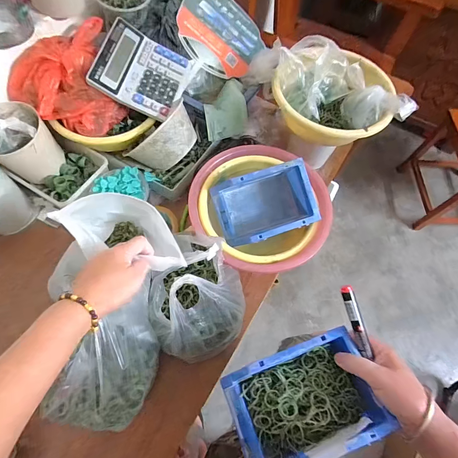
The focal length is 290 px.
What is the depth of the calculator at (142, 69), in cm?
58.0
